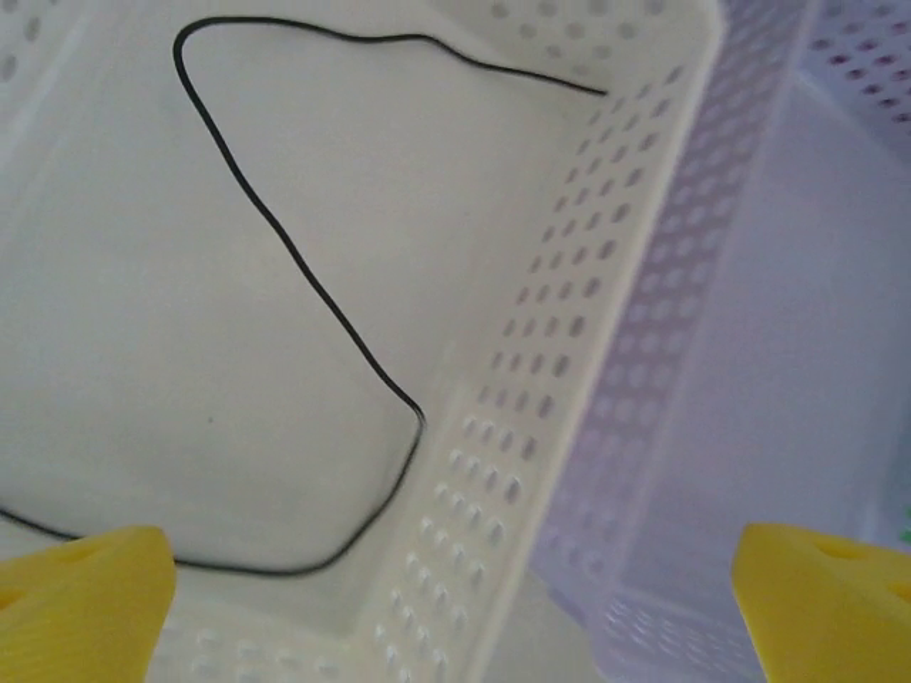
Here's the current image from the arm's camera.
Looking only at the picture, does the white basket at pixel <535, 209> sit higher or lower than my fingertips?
Higher.

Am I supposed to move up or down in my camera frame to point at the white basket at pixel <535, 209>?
Up.

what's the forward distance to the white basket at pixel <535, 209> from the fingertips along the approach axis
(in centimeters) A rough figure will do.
About 19 centimetres.

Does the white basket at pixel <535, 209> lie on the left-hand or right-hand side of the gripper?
Right.

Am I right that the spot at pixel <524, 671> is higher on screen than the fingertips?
No.

